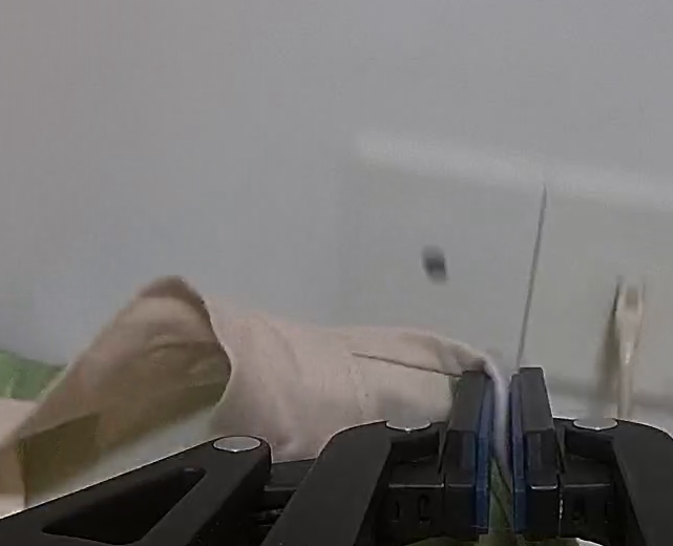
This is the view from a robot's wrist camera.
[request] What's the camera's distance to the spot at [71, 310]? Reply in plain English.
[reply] Estimated at 41.6 cm.
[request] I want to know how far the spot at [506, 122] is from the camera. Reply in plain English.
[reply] Around 31.3 cm.
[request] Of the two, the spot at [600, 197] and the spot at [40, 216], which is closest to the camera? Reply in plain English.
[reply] That would be the spot at [600, 197].
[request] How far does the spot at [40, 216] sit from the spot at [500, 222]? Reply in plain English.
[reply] Looks like 24.3 cm.
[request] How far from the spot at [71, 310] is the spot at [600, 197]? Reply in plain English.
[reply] 28.1 cm or so.
